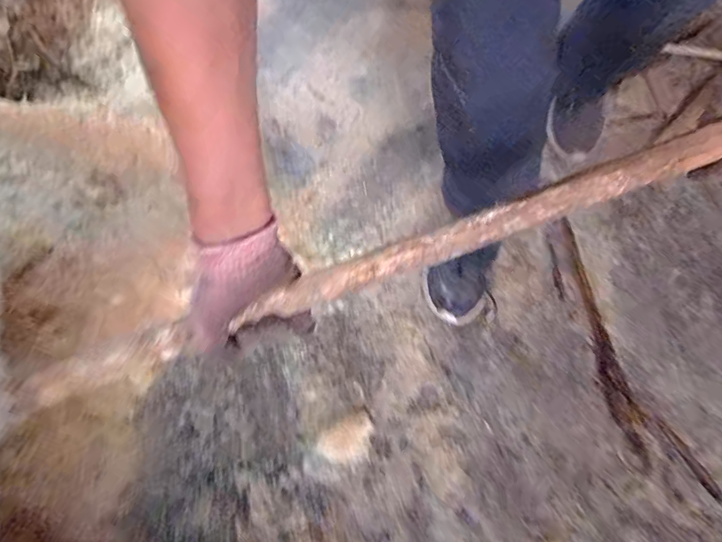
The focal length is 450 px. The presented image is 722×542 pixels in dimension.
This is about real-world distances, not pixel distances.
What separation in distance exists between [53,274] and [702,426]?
0.955 meters

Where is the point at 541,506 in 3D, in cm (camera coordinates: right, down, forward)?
(22.8, 29.6, 55.9)

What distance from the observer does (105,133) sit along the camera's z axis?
84.0cm

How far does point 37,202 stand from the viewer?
0.718 m

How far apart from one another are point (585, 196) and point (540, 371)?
1.056 feet

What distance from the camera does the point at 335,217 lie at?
820 millimetres

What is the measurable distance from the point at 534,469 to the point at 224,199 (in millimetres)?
522

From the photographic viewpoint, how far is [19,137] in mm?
792

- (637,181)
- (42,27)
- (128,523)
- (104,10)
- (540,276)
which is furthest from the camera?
(104,10)

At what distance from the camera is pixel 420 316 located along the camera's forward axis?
0.704 meters

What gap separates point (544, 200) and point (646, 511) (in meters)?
0.433

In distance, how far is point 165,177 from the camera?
2.842 feet

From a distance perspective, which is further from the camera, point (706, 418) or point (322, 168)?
point (322, 168)

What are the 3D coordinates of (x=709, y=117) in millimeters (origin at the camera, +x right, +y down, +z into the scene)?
(346, -153, 437)

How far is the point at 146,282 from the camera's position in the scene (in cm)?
69.8

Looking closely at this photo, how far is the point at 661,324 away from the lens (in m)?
0.703

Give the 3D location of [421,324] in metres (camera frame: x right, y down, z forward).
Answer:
(0.095, 0.083, 0.695)

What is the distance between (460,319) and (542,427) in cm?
18.7

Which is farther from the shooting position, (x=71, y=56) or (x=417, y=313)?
(x=71, y=56)

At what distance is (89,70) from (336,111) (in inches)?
24.55

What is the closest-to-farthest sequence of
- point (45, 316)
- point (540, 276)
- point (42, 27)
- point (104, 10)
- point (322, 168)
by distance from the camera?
point (45, 316) < point (540, 276) < point (322, 168) < point (42, 27) < point (104, 10)

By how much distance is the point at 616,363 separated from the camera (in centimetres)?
64.5

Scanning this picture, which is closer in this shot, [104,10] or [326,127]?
[326,127]
